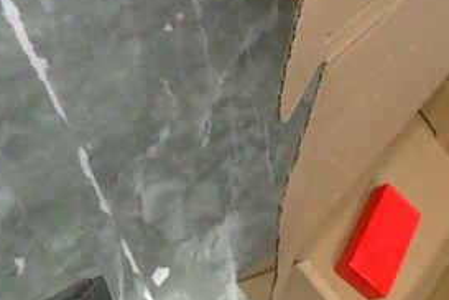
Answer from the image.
Picture the camera frozen in place: which way must the red block at (369, 262) move to reach the horizontal centre of the image?
Left.
The red block at (369, 262) narrower than 2 cm? (yes/no)
No.
